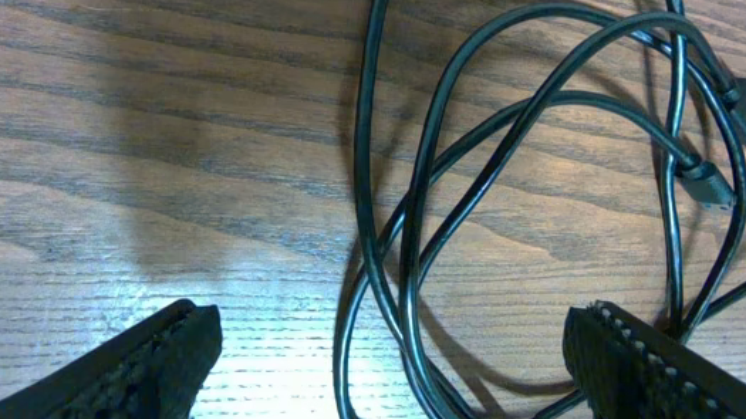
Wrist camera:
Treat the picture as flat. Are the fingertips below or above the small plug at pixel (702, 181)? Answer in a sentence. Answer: In the picture, the fingertips are below the small plug at pixel (702, 181).
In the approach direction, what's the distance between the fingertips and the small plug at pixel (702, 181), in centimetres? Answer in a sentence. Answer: Projected onto the approach axis, the distance from the fingertips to the small plug at pixel (702, 181) comes to 8.4 centimetres.
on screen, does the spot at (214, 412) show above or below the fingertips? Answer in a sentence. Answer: The spot at (214, 412) appears below the fingertips in the picture.
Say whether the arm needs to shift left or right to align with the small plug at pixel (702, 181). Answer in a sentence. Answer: Relative to the gripper, the small plug at pixel (702, 181) is on the right.
